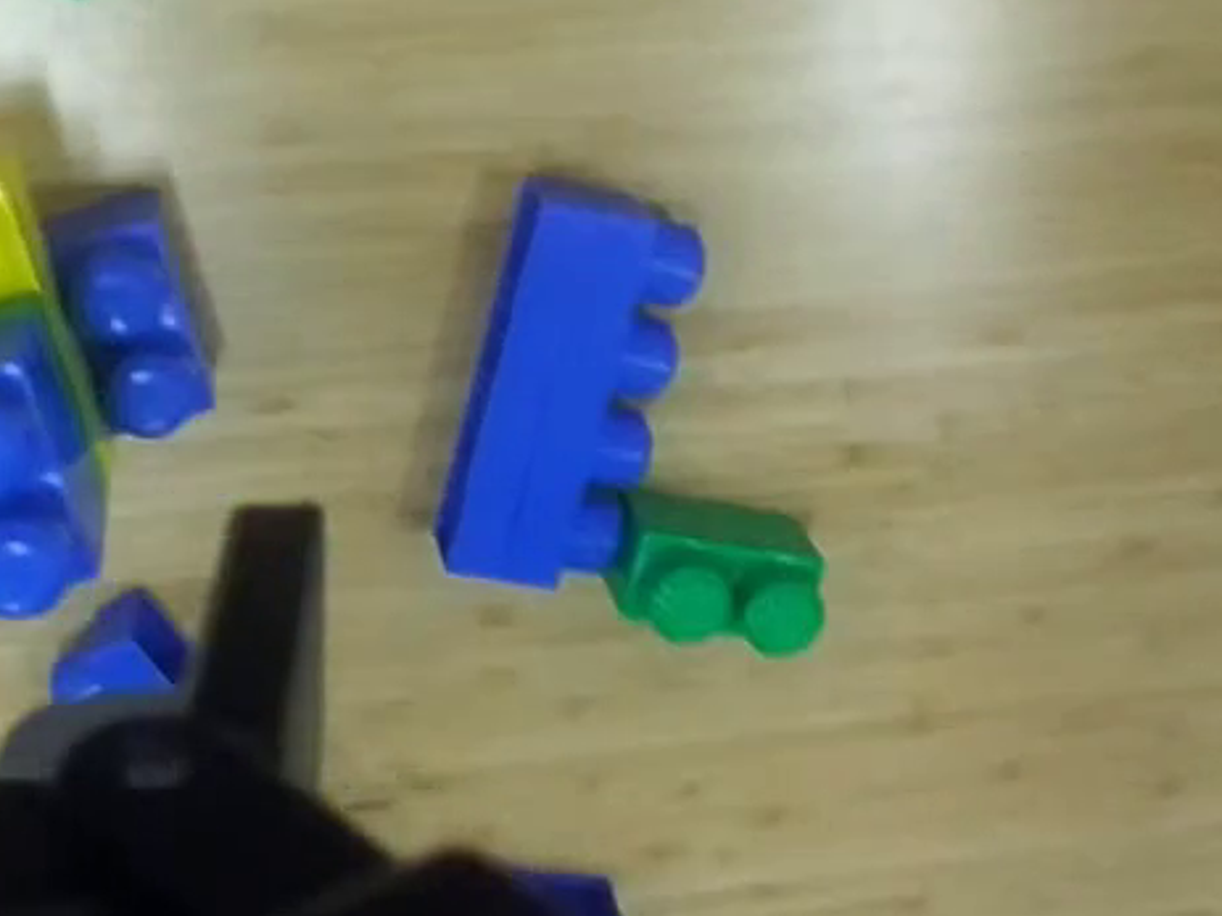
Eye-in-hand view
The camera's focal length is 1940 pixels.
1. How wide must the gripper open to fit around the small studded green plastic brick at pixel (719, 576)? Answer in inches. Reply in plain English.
The small studded green plastic brick at pixel (719, 576) has a width of 2.5 inches.
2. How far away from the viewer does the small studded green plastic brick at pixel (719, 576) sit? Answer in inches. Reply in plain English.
The range from the camera to the small studded green plastic brick at pixel (719, 576) is 24.1 inches.
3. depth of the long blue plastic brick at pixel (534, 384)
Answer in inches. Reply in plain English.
The long blue plastic brick at pixel (534, 384) is at a depth of 23.6 inches.
